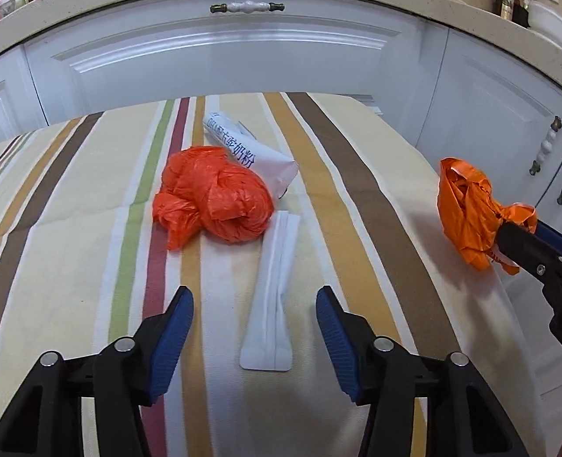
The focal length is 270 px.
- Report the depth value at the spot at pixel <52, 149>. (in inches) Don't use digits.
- nine inches
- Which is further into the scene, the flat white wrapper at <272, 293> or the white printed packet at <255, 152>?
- the white printed packet
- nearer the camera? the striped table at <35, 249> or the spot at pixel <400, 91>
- the striped table at <35, 249>
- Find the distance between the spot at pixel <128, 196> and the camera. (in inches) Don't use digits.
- seven inches
